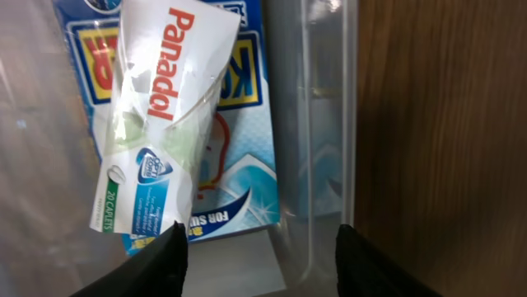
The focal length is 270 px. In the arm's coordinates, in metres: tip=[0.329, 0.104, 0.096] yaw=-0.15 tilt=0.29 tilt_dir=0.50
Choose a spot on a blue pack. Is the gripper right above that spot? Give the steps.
Blue pack: at (239, 157)
Going straight down, the gripper lands at: (232, 172)
Offset right in the picture ≈ 0.004 m
Offset up in the picture ≈ 0.010 m
Picture right, in the arm's axes = (cos(yaw), sin(yaw)) = (cos(-0.15), sin(-0.15)) = (0.989, -0.149)
Picture up, in the arm's axes = (-sin(yaw), cos(yaw)) = (0.149, 0.989)
Move = offset right × picture right + offset up × picture up = 0.004 × (0.989, -0.149) + 0.010 × (0.149, 0.989) = (0.005, 0.009) m
Goal = tip + move = (0.329, 0.104) + (0.005, 0.009) = (0.334, 0.113) m
Length of the move = √(0.005² + 0.009²) = 0.010 m
Lined up (within 0.02 m)? 0.010 < 0.02, so yes
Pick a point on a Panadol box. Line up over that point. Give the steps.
Panadol box: at (160, 124)
Going straight down, the gripper lands at: (232, 172)
Offset right in the picture ≈ -0.038 m
Offset up in the picture ≈ 0.036 m
Picture right, in the arm's axes = (cos(yaw), sin(yaw)) = (cos(-0.15), sin(-0.15)) = (0.989, -0.149)
Picture up, in the arm's axes = (-sin(yaw), cos(yaw)) = (0.149, 0.989)
Move = offset right × picture right + offset up × picture up = -0.038 × (0.989, -0.149) + 0.036 × (0.149, 0.989) = (-0.032, 0.041) m
Goal = tip + move = (0.329, 0.104) + (-0.032, 0.041) = (0.297, 0.145) m
Length of the move = √((-0.032)² + 0.041²) = 0.052 m
Lined up before the move (within 0.02 m)? 0.052 ≥ 0.02, so no
